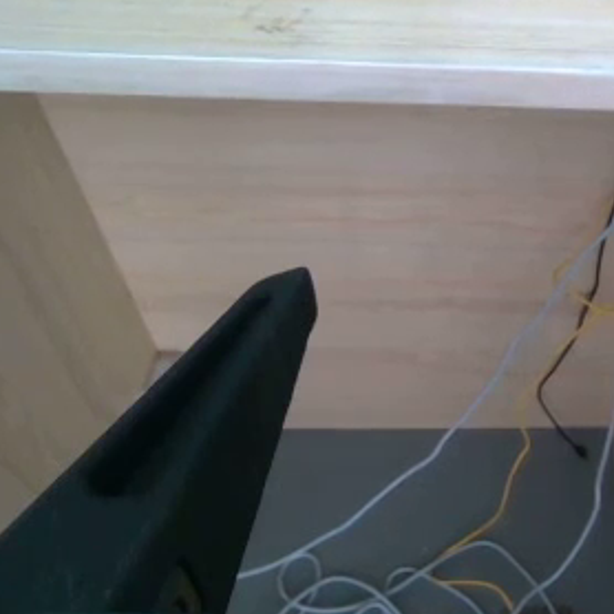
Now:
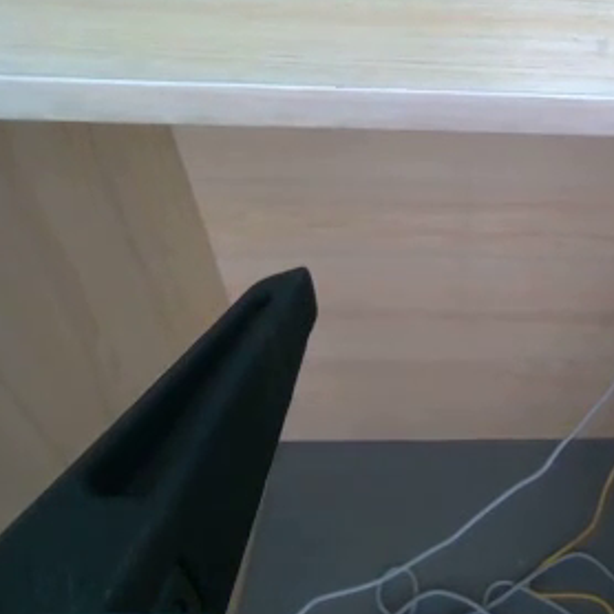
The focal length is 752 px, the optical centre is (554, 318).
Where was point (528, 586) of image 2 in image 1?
[430, 573]
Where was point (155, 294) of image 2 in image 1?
[22, 274]
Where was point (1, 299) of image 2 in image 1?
out of view
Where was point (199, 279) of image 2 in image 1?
[85, 266]
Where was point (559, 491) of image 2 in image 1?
[470, 479]
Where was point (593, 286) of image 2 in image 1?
[487, 272]
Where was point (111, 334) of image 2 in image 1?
out of view
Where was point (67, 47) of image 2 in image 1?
out of view
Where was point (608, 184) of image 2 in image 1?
[489, 169]
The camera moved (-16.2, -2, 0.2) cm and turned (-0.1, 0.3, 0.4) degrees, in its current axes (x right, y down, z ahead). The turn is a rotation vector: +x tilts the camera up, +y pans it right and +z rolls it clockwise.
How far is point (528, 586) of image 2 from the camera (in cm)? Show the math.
In image 1: (430, 573)
Lens distortion: small
Without the rotation = (430, 573) rotated by (0.1, -0.3, -0.4) degrees = (428, 573)
Parallax in x = 428 - 528 = -100 px
Pixels from centre = 428 - 554 = -126 px
Depth = (focal length · move right - pixels from centre · move ahead) / parallax = (752 · (-16.2) - (-126) · 0.2) / (-100) = (-12182.4 - (-25.2)) / (-100) = -12157.2 / (-100) = 121.6 cm
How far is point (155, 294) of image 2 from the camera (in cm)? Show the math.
In image 1: (22, 274)
Lens distortion: small
Without the rotation = (22, 274) rotated by (0.1, -0.3, -0.4) degrees = (16, 276)
Parallax in x = 16 - 155 = -139 px
Pixels from centre = 16 - 554 = -538 px
Depth = (focal length · move right - pixels from centre · move ahead) / parallax = (752 · (-16.2) - (-538) · 0.2) / (-139) = (-12182.4 - (-107.6)) / (-139) = -12074.8 / (-139) = 86.9 cm
